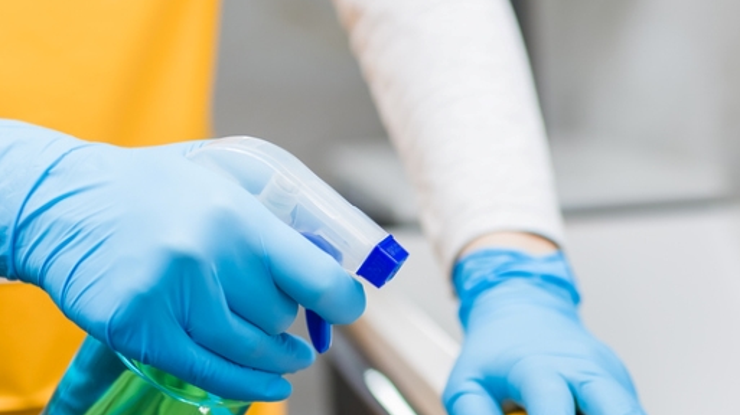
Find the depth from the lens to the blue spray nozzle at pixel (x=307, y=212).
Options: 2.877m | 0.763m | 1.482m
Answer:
0.763m
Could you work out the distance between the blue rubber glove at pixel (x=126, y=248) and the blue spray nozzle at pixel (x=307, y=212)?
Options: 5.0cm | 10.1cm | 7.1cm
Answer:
7.1cm
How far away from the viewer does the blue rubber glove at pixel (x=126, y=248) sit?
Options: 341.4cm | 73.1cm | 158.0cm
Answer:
73.1cm
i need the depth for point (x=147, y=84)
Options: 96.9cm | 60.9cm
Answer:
96.9cm
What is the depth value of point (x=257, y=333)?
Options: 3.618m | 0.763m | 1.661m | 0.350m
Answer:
0.763m
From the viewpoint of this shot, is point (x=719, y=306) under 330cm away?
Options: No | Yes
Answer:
Yes
